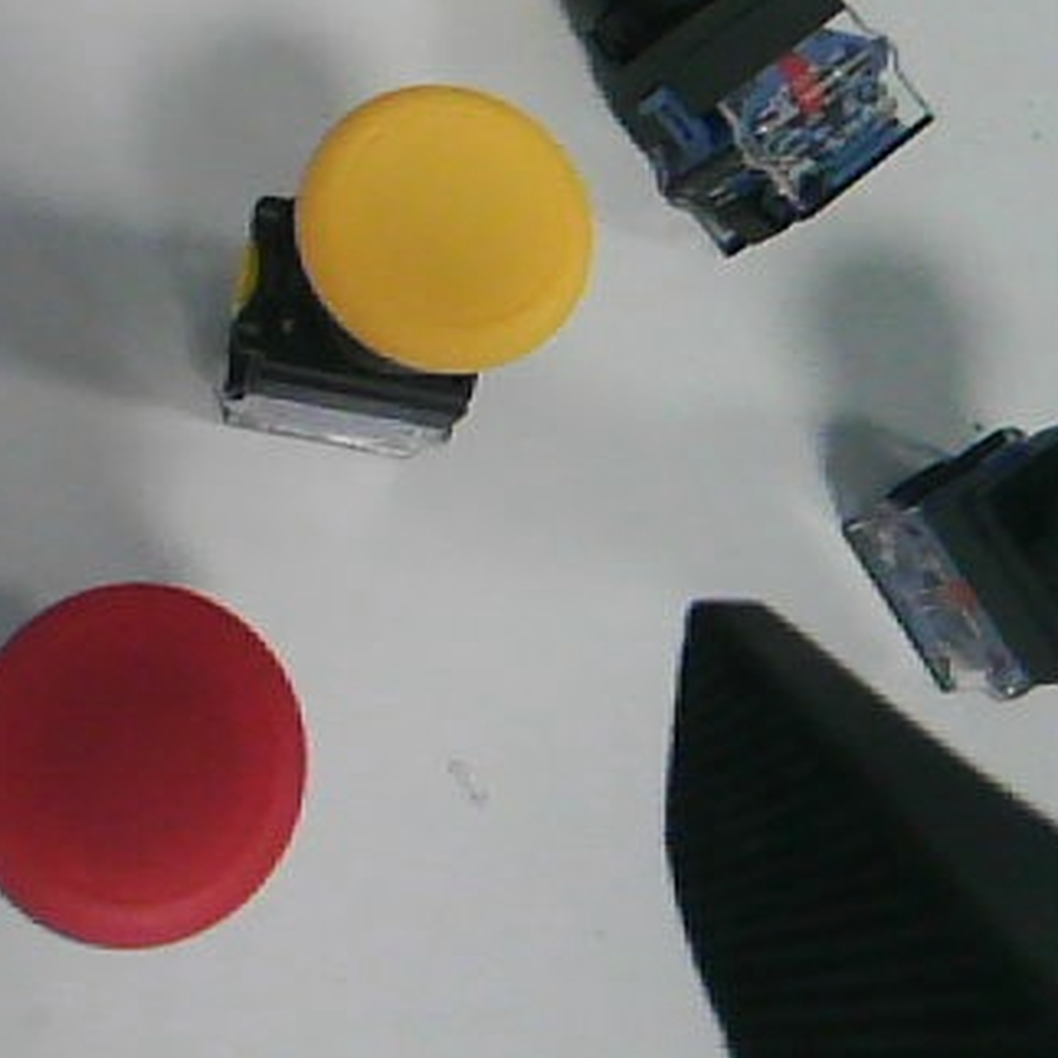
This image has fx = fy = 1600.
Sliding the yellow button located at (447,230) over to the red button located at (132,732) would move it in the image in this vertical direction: down.
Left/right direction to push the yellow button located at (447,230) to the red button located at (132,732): left.
